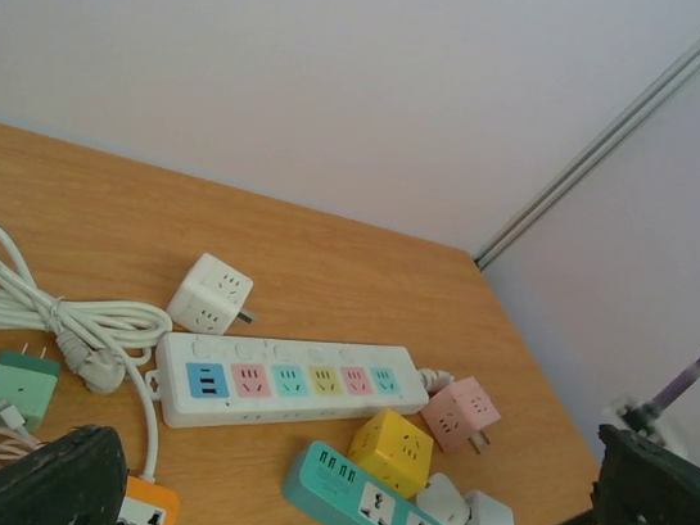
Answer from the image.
1. Moving your eyes downward from the top of the picture, which do you hit first: the green charger or the teal power strip located at (324, 485)?
the green charger
2. After a pan to centre the green charger that goes twice as far as needed, on which side of centre does the green charger end up, left or right?
right
3. Tallying items from right to left across the image, does the white power strip located at (216, 380) get tallied before the green charger?
yes
4. Which way, rightward or leftward in the camera's view, must the white power strip located at (216, 380) be slid to knock into the yellow cube located at (389, 447)?
rightward
